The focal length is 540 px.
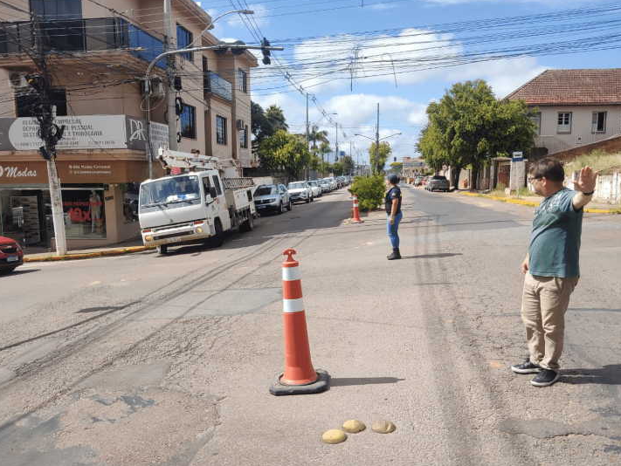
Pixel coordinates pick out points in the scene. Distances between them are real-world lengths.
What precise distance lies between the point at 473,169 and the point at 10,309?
36.9 metres

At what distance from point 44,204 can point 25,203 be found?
0.79 meters

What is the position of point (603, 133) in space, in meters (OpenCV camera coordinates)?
(23.04, -7.87, 42.28)

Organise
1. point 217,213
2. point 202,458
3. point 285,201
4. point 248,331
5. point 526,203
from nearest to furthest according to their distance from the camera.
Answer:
1. point 202,458
2. point 248,331
3. point 217,213
4. point 526,203
5. point 285,201

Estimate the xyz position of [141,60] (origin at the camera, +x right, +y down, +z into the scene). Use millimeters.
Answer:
(-6492, -6641, 20927)

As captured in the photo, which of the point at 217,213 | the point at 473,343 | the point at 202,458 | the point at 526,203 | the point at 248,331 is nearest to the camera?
the point at 202,458

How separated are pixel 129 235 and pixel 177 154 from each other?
7437 mm

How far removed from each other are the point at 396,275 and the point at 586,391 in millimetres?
5009

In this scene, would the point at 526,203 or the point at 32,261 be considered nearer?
the point at 32,261

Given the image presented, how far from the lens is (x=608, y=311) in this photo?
618cm

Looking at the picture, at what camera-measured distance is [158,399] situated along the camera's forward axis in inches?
175

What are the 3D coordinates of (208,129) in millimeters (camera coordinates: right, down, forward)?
(-5836, -5907, 30925)

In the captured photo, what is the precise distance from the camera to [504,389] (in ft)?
13.6

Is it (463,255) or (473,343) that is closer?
(473,343)

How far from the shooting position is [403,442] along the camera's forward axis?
3.43 metres

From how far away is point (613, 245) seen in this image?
11.0m

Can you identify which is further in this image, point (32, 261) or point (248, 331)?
point (32, 261)

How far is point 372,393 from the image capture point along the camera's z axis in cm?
423

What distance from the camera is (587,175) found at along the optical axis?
3.70 m

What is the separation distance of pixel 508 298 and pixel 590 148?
33865 mm

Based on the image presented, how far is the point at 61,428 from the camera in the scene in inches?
159

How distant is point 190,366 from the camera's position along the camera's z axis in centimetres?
520

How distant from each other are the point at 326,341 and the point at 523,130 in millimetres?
36759
